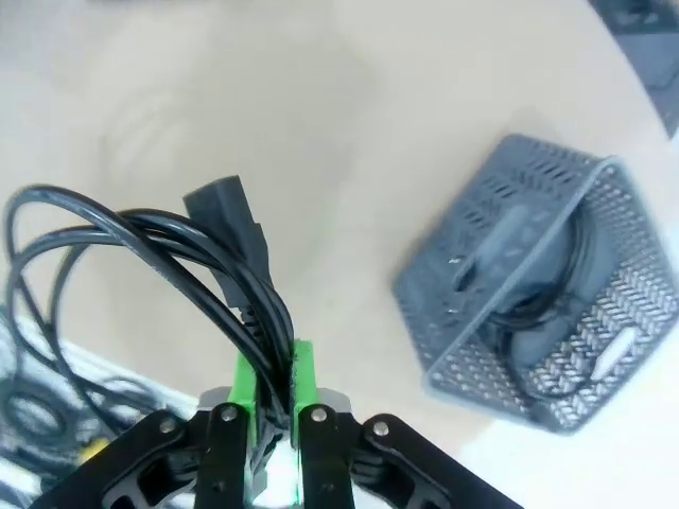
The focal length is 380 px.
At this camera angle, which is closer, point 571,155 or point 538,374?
point 571,155

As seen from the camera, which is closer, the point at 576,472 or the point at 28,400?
the point at 28,400

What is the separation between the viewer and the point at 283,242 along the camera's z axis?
33.3 cm

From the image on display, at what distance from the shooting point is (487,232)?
0.286m

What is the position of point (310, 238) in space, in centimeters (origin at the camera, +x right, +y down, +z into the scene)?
(-2.5, -2.3, 33.6)

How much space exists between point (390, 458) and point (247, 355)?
6.1 cm

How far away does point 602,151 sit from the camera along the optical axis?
34.5 cm

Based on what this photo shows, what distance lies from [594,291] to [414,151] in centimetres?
33.2

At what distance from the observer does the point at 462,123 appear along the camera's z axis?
309 mm

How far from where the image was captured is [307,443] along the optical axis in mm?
88

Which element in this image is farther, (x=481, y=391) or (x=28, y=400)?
(x=28, y=400)

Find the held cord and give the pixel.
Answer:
(213,255)

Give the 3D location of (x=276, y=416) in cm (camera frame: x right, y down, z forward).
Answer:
(-2.4, 5.8, 13.9)

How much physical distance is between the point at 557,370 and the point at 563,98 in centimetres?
34.6

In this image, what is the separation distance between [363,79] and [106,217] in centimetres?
23.6

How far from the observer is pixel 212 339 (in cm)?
36.8

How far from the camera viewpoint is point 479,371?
361 millimetres

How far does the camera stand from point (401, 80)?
0.284 metres
